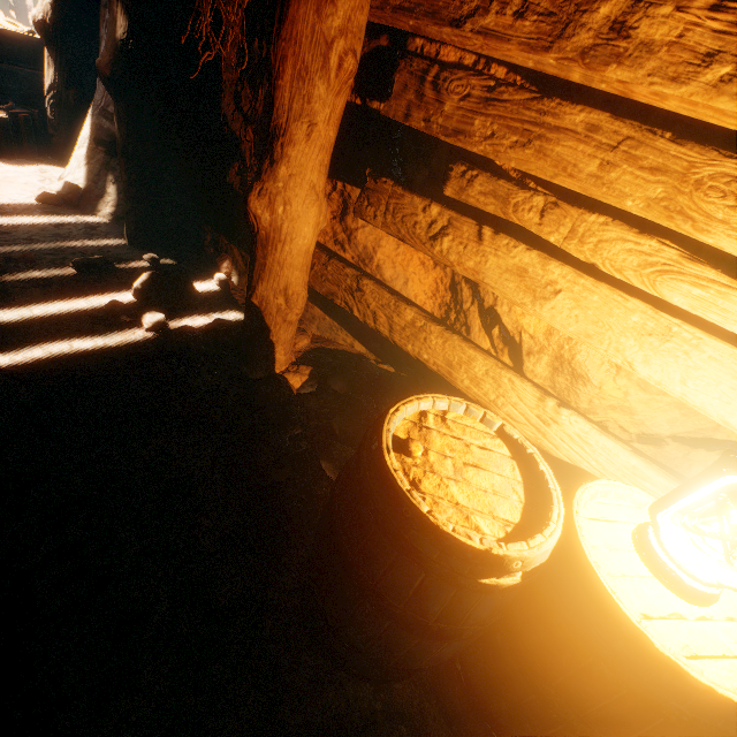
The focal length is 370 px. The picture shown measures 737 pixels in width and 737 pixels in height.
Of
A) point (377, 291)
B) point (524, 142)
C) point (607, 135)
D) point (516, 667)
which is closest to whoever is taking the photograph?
point (516, 667)

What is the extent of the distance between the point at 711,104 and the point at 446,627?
5.71 ft

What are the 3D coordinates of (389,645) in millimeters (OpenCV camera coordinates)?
(65, 846, 1126)

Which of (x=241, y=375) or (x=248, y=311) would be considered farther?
(x=241, y=375)

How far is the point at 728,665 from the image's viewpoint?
0.89 meters

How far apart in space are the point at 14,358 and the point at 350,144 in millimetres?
2346

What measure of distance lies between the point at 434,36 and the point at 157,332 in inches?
94.0

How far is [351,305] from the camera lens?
224 cm

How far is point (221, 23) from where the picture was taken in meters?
2.62

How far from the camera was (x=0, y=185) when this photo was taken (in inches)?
134

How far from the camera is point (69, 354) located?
2230mm

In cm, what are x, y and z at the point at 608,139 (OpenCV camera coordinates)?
(85, -81, 130)

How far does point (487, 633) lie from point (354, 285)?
1.74 metres

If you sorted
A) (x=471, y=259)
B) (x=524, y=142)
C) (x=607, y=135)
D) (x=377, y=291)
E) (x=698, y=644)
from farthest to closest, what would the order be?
(x=377, y=291) > (x=471, y=259) > (x=524, y=142) > (x=607, y=135) > (x=698, y=644)

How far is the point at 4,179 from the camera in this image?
350 cm

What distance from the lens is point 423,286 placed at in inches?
104

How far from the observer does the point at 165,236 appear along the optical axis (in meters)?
3.42

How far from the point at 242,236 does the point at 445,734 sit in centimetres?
349

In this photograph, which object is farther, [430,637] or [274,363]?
[274,363]

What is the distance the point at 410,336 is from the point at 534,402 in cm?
72

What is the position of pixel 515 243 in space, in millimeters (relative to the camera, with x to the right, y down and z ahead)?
(634, -540, 1592)

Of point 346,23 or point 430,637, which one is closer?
point 430,637

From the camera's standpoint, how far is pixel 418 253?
255cm
